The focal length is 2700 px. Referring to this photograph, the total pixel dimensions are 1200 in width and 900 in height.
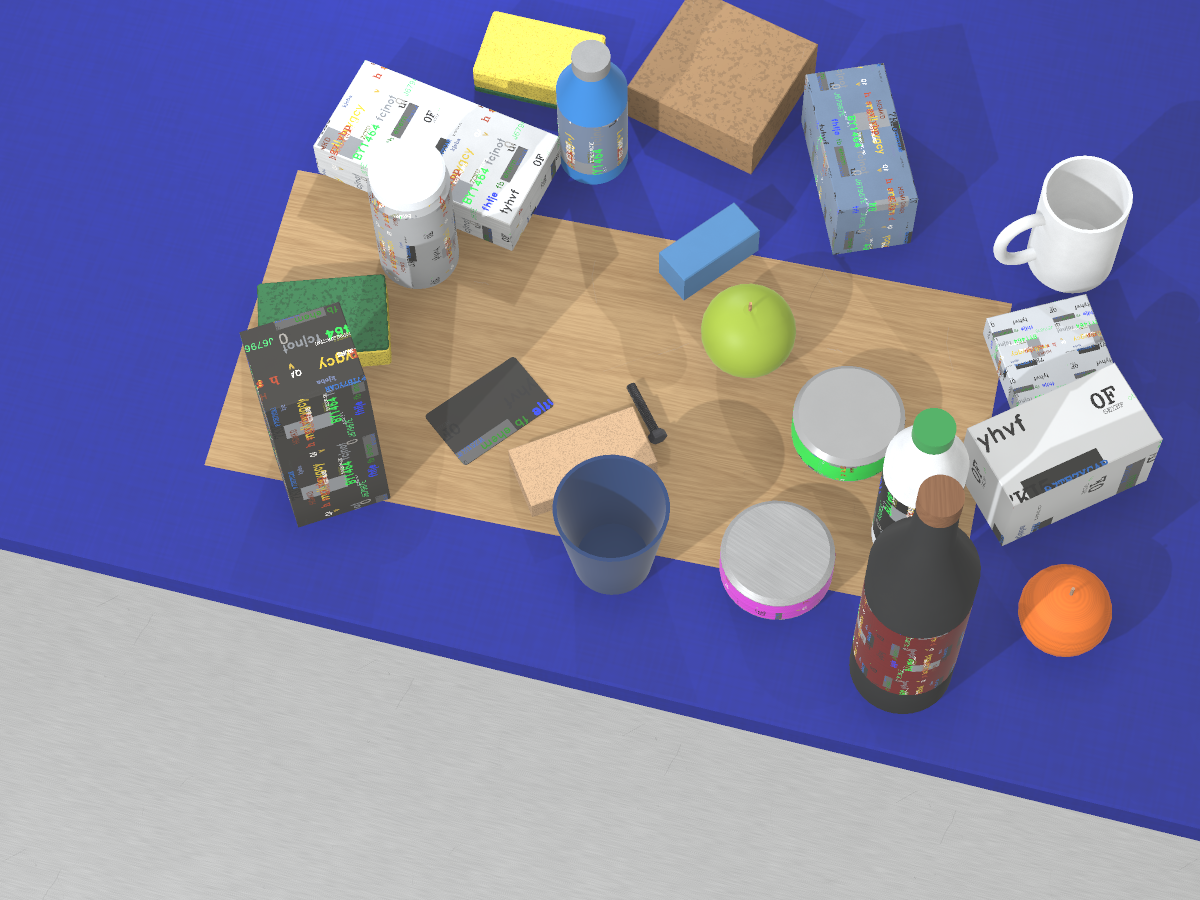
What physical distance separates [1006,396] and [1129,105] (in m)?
0.290

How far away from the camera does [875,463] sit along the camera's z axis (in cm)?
202.9

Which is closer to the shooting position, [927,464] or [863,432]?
[927,464]

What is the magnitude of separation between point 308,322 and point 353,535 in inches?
8.41

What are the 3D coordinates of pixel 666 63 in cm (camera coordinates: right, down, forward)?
(5.3, -31.1, 216.7)

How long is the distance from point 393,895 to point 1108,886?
0.737 metres

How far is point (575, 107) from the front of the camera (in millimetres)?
2079

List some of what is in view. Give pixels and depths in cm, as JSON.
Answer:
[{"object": "can", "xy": [777, 560], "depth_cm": 198.8}, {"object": "cup", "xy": [611, 521], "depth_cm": 203.3}]

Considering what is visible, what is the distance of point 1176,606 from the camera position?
2005 millimetres

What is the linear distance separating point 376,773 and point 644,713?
11.43 inches

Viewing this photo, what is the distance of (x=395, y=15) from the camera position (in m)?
2.243

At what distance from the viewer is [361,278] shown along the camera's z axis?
2.099 metres

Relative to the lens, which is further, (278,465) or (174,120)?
(174,120)

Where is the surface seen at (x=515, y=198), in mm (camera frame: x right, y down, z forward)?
(-66, -197, 2117)

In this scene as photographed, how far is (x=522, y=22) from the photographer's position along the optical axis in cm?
220.3

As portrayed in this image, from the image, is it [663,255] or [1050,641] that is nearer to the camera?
[1050,641]

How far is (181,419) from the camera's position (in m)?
2.084

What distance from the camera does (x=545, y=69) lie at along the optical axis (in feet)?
7.161
